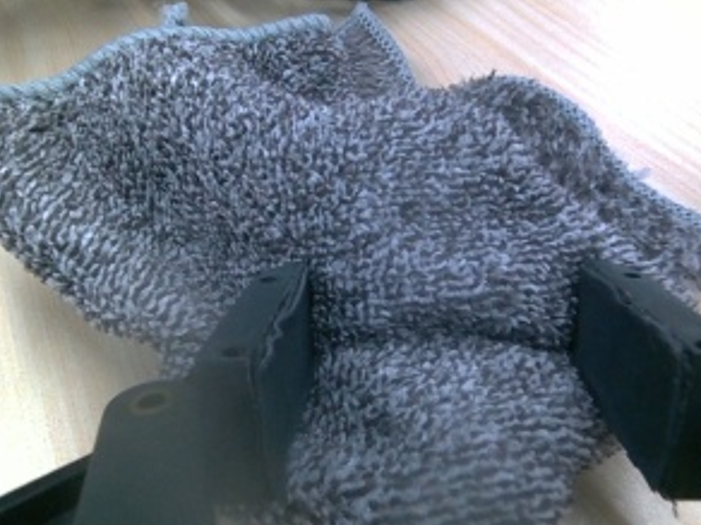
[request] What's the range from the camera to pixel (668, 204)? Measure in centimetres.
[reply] About 9.7 centimetres
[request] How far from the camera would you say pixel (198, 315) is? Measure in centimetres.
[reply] About 9.7 centimetres
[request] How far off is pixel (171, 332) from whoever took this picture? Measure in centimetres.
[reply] About 9.7 centimetres
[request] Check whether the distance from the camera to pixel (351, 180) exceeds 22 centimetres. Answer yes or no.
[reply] No
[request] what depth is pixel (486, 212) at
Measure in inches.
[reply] About 3.8 inches
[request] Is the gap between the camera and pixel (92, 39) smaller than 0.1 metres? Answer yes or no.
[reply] No
